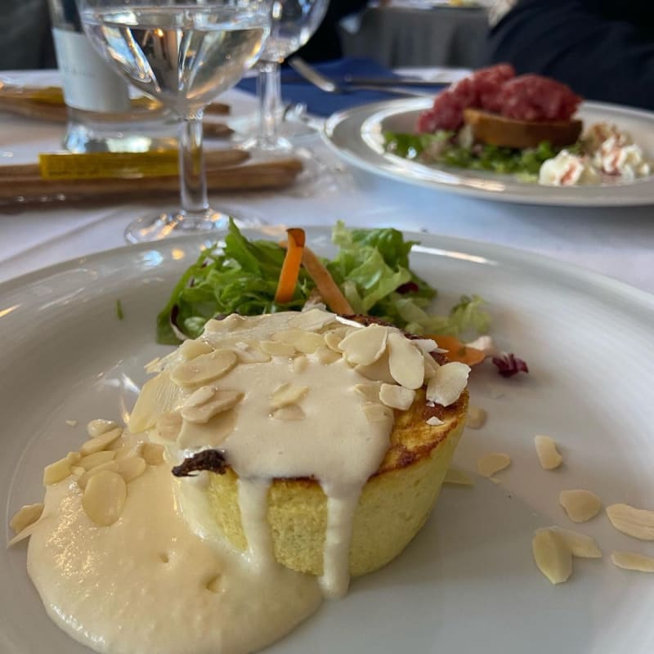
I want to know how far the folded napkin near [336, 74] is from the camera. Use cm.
100.1
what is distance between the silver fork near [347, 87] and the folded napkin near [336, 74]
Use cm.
7.0
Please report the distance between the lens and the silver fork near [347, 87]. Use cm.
93.7
